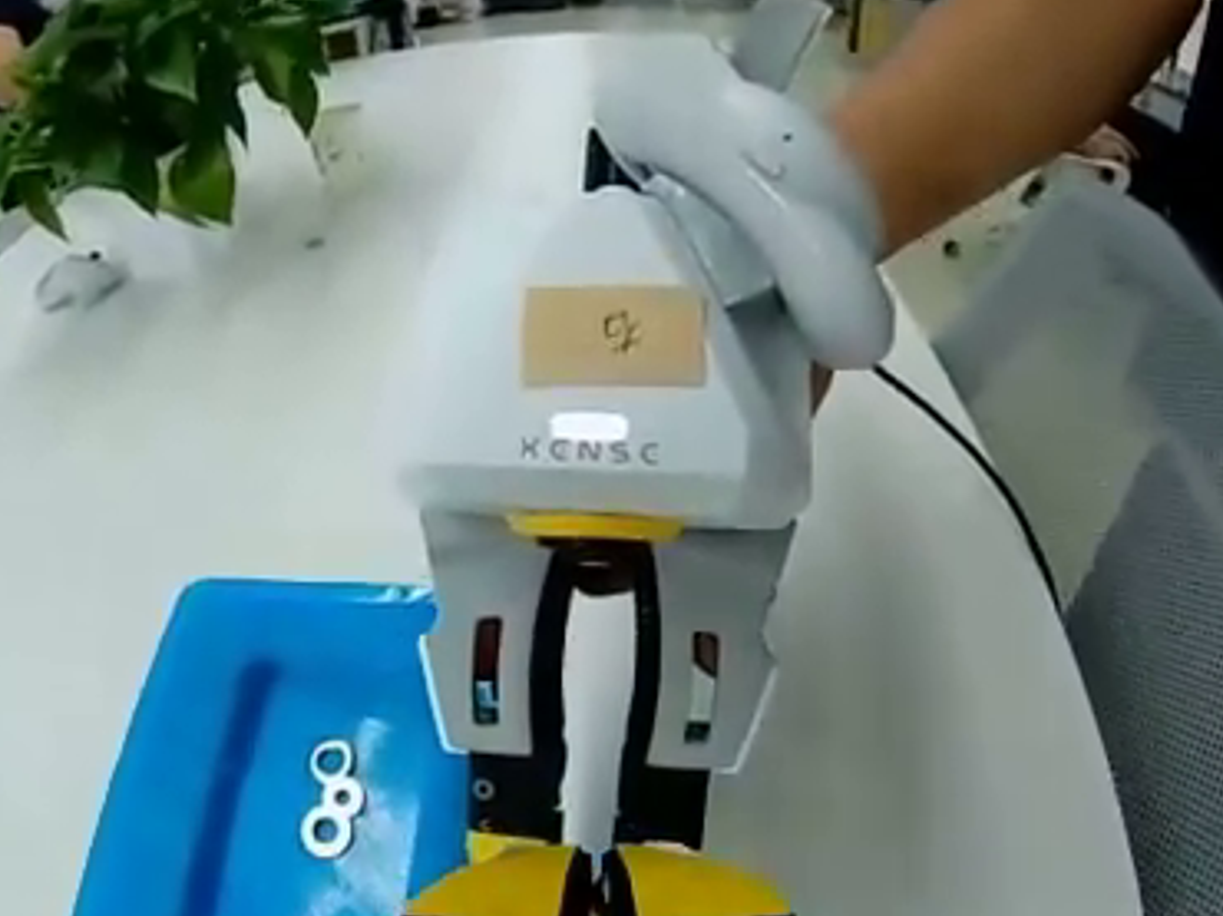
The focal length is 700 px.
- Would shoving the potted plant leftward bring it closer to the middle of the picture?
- no
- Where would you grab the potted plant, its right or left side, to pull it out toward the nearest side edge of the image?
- left
